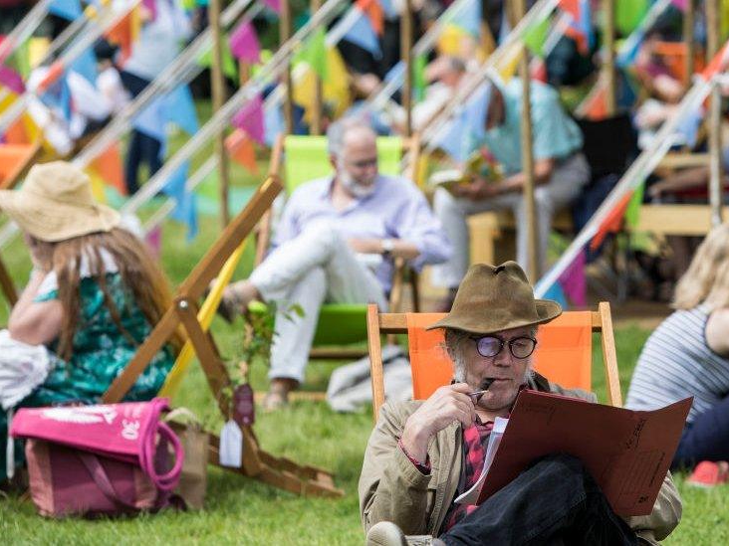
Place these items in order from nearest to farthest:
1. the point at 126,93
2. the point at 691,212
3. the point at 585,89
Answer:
the point at 691,212, the point at 126,93, the point at 585,89

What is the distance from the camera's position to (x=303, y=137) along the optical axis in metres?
15.4

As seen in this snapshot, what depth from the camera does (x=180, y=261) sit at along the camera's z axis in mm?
20751

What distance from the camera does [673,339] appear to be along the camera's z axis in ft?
34.7

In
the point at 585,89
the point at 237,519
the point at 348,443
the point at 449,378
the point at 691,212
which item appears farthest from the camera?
the point at 585,89

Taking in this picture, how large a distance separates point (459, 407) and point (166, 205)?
9.30m

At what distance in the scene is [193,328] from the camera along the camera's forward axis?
10.1 meters

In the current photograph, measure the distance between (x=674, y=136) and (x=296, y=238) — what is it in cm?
178

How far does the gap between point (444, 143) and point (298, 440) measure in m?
4.06

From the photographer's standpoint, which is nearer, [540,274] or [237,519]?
[237,519]

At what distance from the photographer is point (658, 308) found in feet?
56.7

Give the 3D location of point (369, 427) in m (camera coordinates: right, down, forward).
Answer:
(0.02, 0.60, 12.30)

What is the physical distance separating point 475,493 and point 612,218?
6.41 meters

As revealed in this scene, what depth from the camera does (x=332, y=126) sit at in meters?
14.1

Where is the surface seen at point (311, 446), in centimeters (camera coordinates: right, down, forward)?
(-20, 65, 1182)

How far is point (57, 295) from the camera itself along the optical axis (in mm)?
10013

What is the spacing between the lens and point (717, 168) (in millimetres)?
13607

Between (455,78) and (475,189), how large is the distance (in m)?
3.36

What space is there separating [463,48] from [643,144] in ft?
10.7

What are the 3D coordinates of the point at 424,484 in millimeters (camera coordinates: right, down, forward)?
(131, 460, 6811)

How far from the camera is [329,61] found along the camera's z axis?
18.0 metres

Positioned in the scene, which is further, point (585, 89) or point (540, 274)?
point (585, 89)

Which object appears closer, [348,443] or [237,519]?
[237,519]
